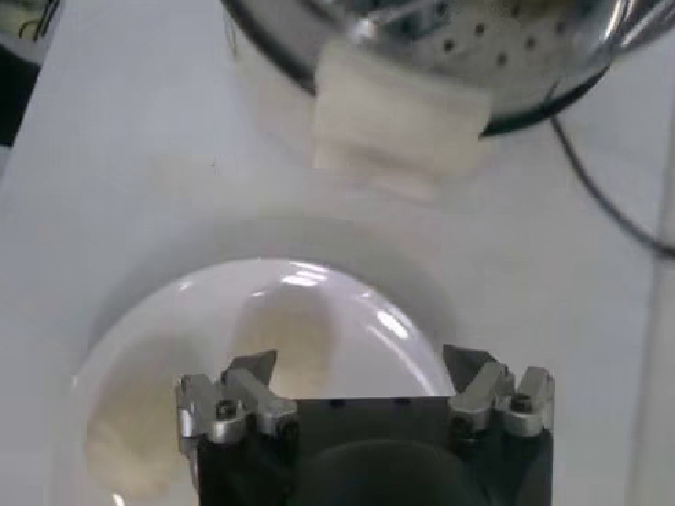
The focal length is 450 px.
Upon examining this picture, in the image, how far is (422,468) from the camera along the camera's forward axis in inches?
4.77

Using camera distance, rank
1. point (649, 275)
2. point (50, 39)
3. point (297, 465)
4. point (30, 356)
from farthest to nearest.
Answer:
point (50, 39) → point (649, 275) → point (30, 356) → point (297, 465)

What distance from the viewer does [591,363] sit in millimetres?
407

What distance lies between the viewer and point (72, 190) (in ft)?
1.239

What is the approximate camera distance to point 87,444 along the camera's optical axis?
13.15 inches

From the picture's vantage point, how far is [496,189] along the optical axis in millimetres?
422

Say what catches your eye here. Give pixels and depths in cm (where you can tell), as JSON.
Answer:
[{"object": "plate", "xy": [360, 310], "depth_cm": 37.1}, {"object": "black cord", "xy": [619, 216]}, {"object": "baozi", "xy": [282, 344]}]

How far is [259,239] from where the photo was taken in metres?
0.389

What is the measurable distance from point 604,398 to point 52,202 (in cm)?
50.8

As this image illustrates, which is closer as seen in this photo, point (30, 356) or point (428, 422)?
point (428, 422)

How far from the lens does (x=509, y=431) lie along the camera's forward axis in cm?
14.4

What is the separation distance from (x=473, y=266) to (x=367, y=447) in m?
0.303

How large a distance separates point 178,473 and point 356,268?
21.5 centimetres

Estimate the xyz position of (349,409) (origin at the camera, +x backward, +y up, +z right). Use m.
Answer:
(-0.156, -0.054, 0.004)

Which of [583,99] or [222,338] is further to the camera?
[583,99]

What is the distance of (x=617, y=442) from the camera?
398mm

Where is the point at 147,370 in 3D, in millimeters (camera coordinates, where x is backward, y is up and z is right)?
(-351, -91, -146)

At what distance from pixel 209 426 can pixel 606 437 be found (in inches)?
15.64
